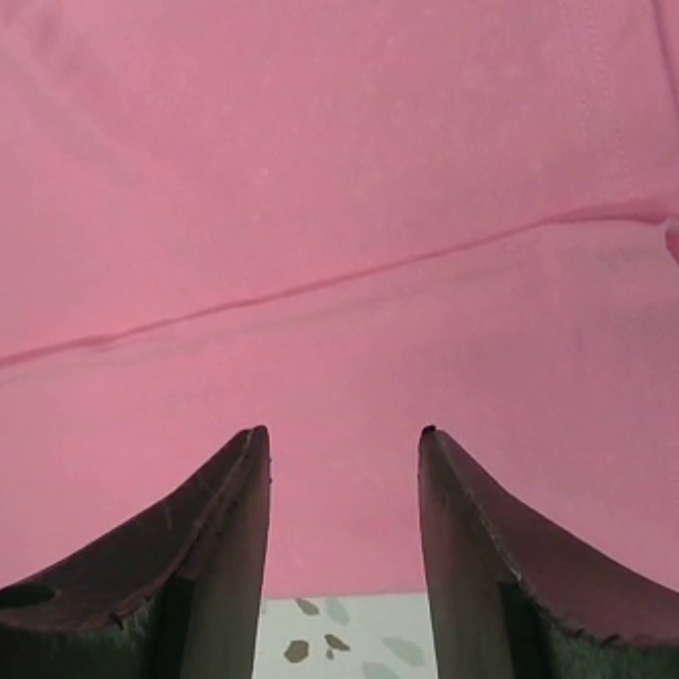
how far left-right is the pink cloth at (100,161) relative to the hand
Report lengths in inches. Answer in a sentence. Answer: The sideways correction needed to align the end effector with the pink cloth is 3.3 in left.
Let me know the depth of the pink cloth. Report lengths in inches. Tell me briefly. Answer: The pink cloth sits 10.8 in from the camera.
